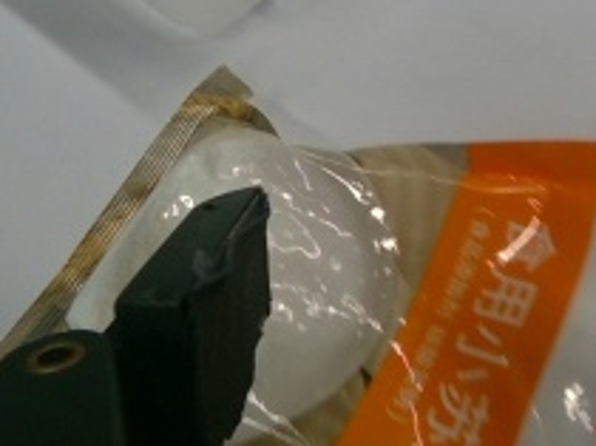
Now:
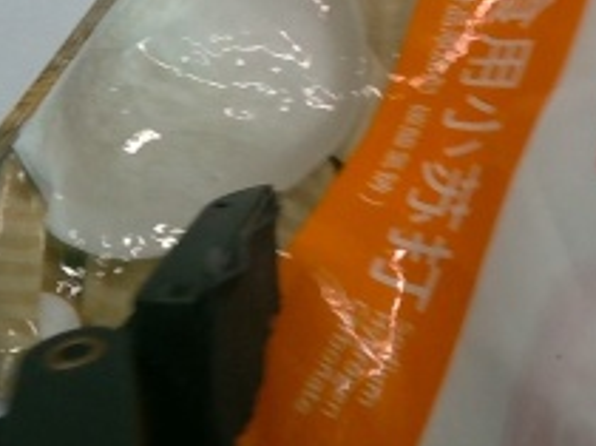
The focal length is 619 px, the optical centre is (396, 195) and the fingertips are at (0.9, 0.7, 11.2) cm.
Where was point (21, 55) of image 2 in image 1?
[66, 204]
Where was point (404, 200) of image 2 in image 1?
[424, 418]
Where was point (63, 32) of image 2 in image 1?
[112, 191]
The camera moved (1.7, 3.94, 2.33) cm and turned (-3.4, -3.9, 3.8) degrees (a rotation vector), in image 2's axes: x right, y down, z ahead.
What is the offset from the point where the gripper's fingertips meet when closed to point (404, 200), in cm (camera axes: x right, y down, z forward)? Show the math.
Match in image 1: (424, 418)
Lens distortion: small
Corrected for the turn = (424, 418) rotated by (3.4, 3.9, -3.8) degrees = (479, 375)
Disparity in y = 375 - 200 = 175 px
Pixels from centre = 375 - 195 = 180 px
Depth = (focal length * move down - pixels from centre * move ahead) / disparity = (619 * 3.94 - 180 * 2.33) / 175 = (2438.86 - 419.4) / 175 = 2019.46 / 175 = 11.5 cm
Right of the camera = (x - centre x) * depth / focal length = (404 - 396) * 11.5 / 619 = 0.1 cm
Down from the camera = (y - centre y) * depth / focal length = (200 - 195) * 11.5 / 619 = 0.1 cm
From the fingertips = (right, down, depth) - fingertips = (0.1, 0.1, 11.5) - (0.9, 0.7, 11.2) = (-0.8, -0.6, 0.3) cm
If I closed now, would that point be between the fingertips? yes
